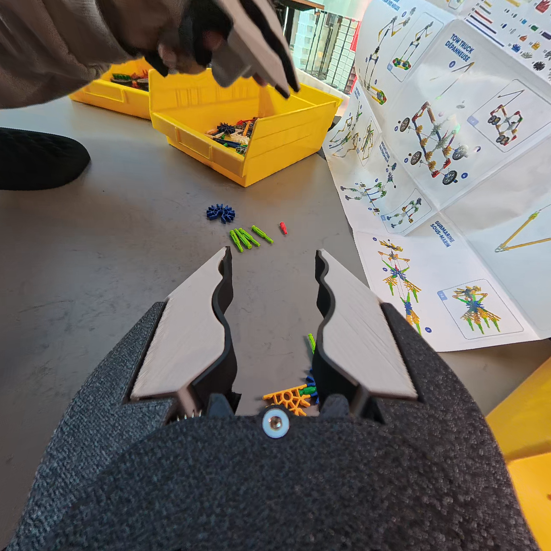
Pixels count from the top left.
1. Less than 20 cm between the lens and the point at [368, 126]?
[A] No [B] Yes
A
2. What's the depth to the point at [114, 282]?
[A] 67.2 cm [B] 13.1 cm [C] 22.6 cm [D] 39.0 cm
C
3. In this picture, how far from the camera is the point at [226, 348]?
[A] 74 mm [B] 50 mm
A
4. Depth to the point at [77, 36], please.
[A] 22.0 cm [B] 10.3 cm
A
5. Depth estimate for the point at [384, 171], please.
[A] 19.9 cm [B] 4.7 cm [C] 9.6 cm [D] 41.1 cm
D
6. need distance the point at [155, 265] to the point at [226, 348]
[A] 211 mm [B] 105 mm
A
